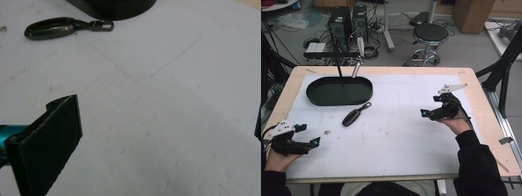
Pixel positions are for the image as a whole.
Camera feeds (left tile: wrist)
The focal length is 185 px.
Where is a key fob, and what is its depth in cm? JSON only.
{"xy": [52, 27], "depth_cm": 30.2}
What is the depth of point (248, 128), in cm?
19.6
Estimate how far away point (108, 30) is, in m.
0.308
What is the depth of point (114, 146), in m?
0.197
